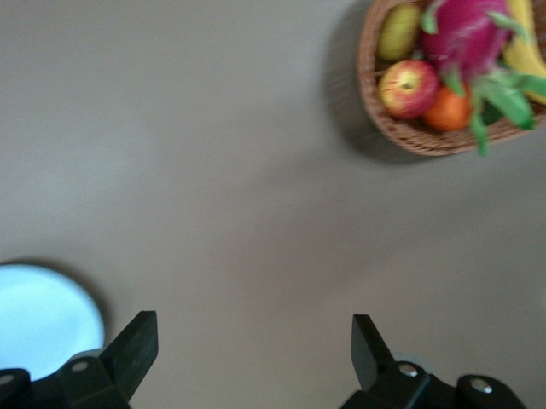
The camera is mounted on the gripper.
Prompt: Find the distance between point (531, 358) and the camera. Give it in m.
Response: Looks like 0.649 m.

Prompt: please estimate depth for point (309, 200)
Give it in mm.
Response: Point (309, 200) sits about 493 mm away.

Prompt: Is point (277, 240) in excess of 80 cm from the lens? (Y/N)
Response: N.

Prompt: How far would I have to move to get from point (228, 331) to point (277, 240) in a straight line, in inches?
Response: 6.4 in

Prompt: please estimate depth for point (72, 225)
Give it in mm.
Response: Close to 434 mm.

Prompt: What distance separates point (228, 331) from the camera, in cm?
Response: Its depth is about 51.0 cm.

